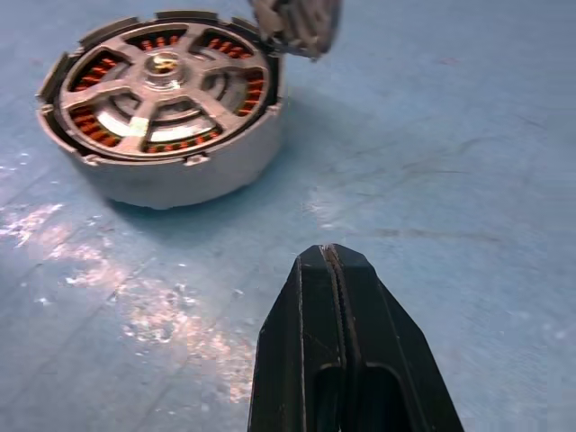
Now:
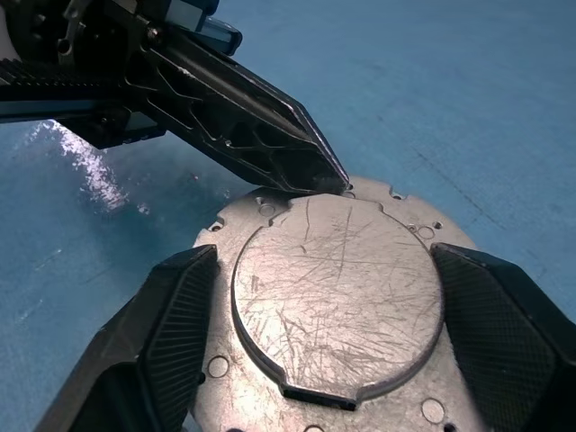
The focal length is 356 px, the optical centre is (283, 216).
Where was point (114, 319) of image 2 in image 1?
on the gripper
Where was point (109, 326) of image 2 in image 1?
on the gripper
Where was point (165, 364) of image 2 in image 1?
on the gripper
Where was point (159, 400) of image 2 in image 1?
on the gripper
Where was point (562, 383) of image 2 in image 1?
on the gripper
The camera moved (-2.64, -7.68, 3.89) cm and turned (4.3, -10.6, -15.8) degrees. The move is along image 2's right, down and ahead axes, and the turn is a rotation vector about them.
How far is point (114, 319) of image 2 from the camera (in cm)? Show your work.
Match in image 1: it moves with the camera, so can't triangulate
Depth ≈ 6.6 cm
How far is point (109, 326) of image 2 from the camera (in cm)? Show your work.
Match in image 1: it moves with the camera, so can't triangulate
Depth ≈ 6.5 cm
